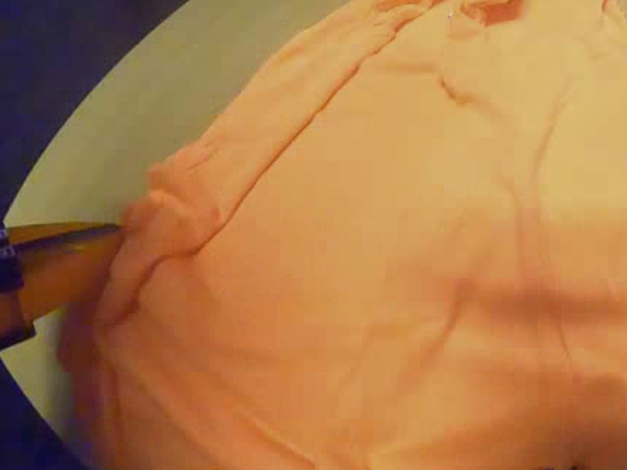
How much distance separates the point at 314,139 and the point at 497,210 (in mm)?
113

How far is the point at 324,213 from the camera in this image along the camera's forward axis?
21.2 centimetres

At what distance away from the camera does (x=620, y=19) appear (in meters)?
0.21

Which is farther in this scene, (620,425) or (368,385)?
(368,385)

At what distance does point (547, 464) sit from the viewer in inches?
4.59

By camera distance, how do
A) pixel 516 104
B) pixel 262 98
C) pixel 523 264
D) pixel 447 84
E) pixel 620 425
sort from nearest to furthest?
pixel 620 425 → pixel 523 264 → pixel 516 104 → pixel 447 84 → pixel 262 98

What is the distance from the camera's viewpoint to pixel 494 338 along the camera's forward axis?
0.478 ft

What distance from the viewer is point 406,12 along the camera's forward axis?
11.07 inches

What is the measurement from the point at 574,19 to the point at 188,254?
254 millimetres

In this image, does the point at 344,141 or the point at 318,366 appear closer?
the point at 318,366

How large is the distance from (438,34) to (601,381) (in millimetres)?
237

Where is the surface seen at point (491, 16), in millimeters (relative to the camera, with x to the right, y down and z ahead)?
(89, -152, 245)

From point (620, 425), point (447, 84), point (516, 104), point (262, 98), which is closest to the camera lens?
point (620, 425)

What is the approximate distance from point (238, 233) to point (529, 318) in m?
0.15

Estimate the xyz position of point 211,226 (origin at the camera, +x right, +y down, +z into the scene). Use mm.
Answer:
(-55, -6, 246)

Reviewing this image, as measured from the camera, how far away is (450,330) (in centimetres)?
15.5

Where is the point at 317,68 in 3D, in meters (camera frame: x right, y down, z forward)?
(-0.008, -0.116, 0.284)

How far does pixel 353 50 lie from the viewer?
10.98 inches

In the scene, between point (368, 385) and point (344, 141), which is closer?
point (368, 385)

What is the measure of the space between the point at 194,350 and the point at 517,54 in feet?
0.74

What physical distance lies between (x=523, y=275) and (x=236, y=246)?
0.14 meters

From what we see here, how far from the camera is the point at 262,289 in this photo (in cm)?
20.5

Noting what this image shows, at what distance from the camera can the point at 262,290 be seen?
20.5cm
